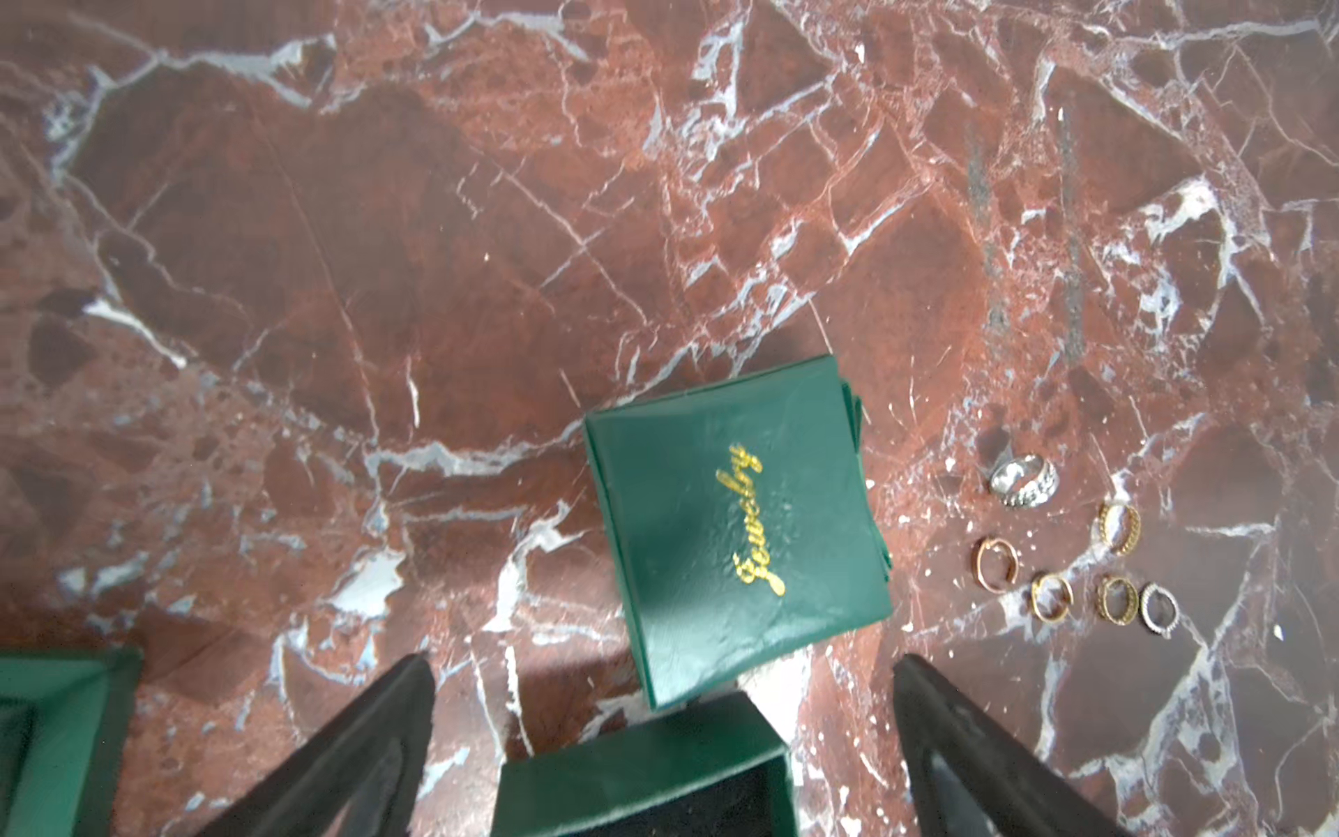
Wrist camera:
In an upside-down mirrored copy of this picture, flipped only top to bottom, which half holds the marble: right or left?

left

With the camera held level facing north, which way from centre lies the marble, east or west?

west

